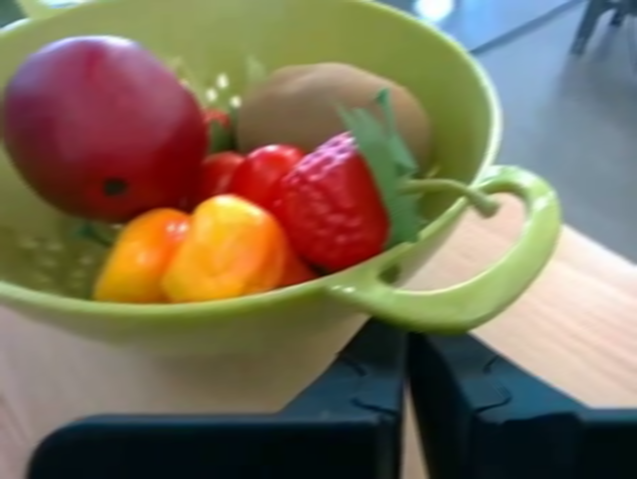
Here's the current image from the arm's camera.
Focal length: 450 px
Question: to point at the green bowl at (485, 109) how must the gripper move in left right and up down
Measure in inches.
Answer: right 0.9, then up 1.8

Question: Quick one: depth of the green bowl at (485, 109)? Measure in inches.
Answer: 5.3

